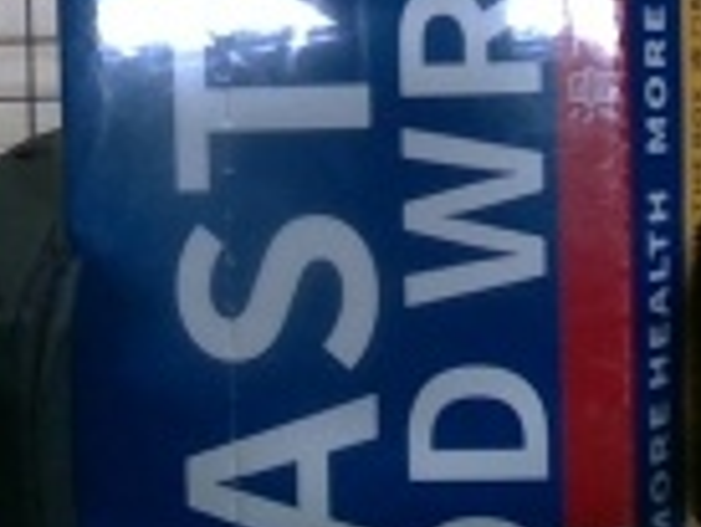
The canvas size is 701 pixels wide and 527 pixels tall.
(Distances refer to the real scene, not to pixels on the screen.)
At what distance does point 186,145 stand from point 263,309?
0.01 meters

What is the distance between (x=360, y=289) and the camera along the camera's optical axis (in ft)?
0.27

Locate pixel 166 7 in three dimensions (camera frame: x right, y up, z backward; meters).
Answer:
(-0.013, 0.018, -0.078)

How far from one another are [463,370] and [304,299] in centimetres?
1.2

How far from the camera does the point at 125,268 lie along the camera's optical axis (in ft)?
0.27

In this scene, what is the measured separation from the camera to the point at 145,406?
8.2cm

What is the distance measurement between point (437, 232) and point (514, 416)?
0.01 m

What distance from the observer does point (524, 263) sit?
0.08 m

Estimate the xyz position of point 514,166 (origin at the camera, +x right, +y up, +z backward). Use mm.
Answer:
(11, 7, -80)

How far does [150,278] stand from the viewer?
8.1 cm

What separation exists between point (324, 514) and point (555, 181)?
2.9 centimetres

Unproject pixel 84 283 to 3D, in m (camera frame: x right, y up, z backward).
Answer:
(-0.020, -0.001, -0.081)

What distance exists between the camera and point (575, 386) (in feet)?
0.27

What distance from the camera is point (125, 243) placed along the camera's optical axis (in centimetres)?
8.1

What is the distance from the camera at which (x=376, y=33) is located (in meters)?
0.08

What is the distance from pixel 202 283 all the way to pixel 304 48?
19 mm

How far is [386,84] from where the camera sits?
0.08 meters
